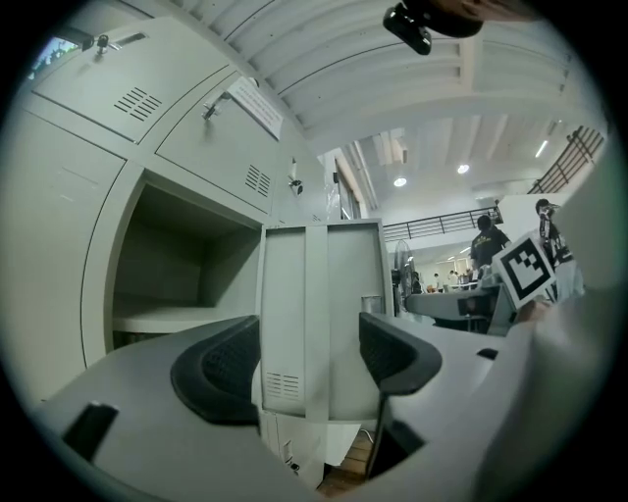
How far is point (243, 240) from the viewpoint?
381 millimetres

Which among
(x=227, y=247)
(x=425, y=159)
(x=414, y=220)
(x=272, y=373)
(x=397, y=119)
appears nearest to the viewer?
(x=272, y=373)

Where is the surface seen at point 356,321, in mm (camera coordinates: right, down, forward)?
(82, 137, 247)

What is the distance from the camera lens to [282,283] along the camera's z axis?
0.293m

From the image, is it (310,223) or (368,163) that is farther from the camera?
(368,163)

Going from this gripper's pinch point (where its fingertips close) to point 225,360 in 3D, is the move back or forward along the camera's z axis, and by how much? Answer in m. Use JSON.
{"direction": "back", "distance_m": 0.060}

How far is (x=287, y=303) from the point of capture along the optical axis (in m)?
0.278

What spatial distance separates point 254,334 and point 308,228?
0.244m

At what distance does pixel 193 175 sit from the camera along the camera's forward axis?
0.632 ft

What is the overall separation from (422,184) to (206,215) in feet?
23.380

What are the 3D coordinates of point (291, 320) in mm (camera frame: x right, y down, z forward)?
(-37, 142, 266)

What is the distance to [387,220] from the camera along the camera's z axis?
5894mm

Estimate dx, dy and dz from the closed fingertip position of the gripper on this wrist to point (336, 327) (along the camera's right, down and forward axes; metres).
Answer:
(0.037, 0.097, 0.140)

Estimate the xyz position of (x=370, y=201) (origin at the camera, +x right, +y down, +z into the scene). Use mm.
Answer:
(2544, -1946, 5998)

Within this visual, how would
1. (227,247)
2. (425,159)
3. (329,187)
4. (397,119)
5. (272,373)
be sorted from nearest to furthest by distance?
(272,373) < (227,247) < (397,119) < (329,187) < (425,159)

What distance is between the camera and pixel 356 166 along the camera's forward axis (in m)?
4.443

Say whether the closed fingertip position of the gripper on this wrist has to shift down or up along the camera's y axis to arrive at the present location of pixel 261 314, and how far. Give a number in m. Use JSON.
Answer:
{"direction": "down", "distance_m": 0.086}

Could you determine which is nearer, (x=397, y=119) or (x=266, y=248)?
(x=266, y=248)

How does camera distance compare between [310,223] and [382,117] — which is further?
[382,117]

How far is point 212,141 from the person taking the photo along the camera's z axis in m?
0.221

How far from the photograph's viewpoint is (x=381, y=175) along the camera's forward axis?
195.49 inches

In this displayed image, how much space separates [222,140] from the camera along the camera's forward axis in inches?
9.48

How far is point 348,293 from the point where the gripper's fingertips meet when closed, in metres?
0.171

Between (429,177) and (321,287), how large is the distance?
6.874 m

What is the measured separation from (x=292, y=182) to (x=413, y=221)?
21.391 feet

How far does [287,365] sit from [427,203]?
280.04 inches

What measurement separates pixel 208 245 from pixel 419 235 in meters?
6.764
